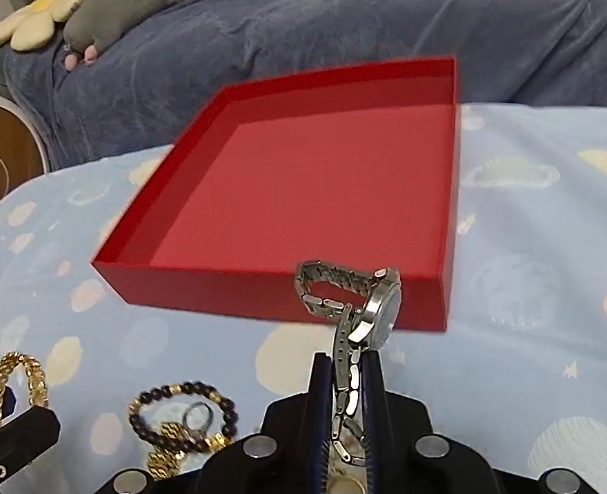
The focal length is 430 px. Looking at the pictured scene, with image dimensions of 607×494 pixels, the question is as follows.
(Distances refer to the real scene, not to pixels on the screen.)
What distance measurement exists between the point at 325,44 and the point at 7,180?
0.97 m

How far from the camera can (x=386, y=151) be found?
0.34 metres

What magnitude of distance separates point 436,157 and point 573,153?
0.364ft

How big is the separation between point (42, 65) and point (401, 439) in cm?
141.2

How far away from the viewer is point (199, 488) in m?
0.06

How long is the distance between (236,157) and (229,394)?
0.24 meters

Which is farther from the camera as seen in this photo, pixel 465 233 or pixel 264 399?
pixel 465 233

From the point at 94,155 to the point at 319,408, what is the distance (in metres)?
1.26

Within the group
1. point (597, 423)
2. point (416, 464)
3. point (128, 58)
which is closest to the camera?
point (416, 464)

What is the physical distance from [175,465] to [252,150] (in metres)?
0.29

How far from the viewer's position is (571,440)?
0.15 m

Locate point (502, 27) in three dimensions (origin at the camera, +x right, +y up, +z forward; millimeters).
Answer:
(350, 401, 634)

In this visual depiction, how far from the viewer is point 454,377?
0.20 m

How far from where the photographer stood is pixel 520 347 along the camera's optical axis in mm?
197

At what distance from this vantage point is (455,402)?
190 millimetres

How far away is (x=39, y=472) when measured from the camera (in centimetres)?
22.6

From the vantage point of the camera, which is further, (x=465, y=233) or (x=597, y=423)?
(x=465, y=233)

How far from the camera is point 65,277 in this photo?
0.37m

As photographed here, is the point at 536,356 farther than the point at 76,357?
No

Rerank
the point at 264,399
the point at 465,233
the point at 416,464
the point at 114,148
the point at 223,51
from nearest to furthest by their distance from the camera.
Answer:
the point at 416,464, the point at 264,399, the point at 465,233, the point at 223,51, the point at 114,148

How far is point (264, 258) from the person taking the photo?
0.30 metres

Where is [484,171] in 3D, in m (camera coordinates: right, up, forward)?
(0.130, 0.056, 0.285)

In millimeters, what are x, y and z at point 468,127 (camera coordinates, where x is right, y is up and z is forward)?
(138, 102, 330)
